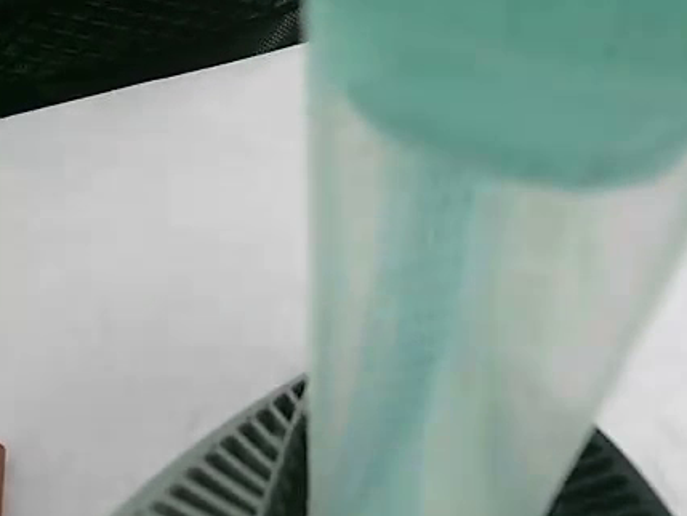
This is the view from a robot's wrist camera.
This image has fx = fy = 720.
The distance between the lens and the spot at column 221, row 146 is 36.4 centimetres.
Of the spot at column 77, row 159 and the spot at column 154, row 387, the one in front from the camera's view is the spot at column 154, row 387.
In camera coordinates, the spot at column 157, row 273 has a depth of 30.7 centimetres.
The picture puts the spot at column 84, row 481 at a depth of 24.3 centimetres.
